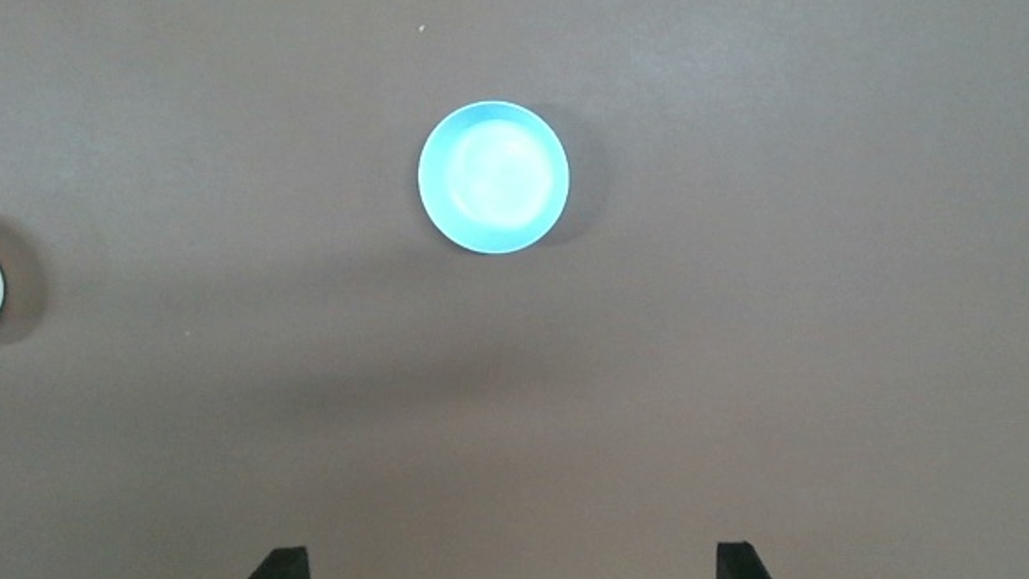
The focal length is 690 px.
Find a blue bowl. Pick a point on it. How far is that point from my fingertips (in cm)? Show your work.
Where the fingertips would meet: at (514, 554), depth ≈ 16.4 cm
Blue bowl: at (494, 175), depth ≈ 58.3 cm
Ahead = object depth - fingertip depth = 58.3 - 16.4 = 41.9 cm
Right of the fingertips ≈ -4.5 cm
Down from the fingertips ≈ -16.8 cm
Total distance = √(ahead² + right² + down²) = √(41.9² + (-4.5)² + (-16.8)²) = 45.4 cm
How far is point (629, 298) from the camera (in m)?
0.611
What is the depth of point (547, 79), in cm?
57.2
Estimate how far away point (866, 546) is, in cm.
65.7
